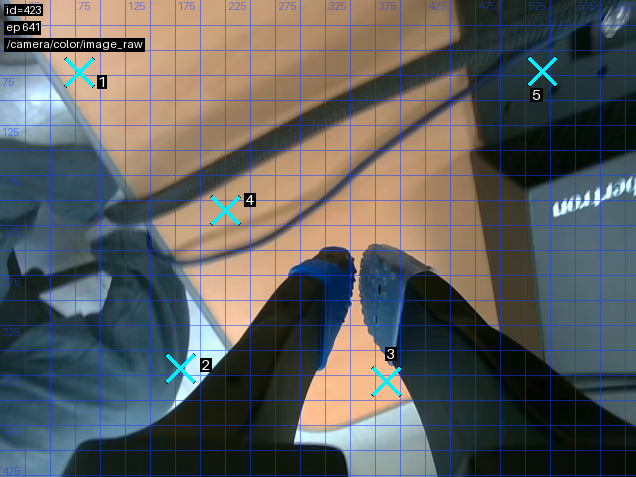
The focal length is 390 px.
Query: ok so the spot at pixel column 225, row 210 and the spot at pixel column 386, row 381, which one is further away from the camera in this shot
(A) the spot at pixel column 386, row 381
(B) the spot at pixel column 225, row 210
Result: A
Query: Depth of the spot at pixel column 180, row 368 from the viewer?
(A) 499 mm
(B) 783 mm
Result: B
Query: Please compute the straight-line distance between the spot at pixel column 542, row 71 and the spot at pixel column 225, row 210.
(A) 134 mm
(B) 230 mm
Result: B
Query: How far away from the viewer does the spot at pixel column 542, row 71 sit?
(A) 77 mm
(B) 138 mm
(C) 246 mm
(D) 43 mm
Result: C
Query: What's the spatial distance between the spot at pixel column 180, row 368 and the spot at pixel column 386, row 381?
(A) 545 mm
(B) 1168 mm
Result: A
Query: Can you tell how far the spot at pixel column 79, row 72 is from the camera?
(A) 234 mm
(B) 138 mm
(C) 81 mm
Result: A
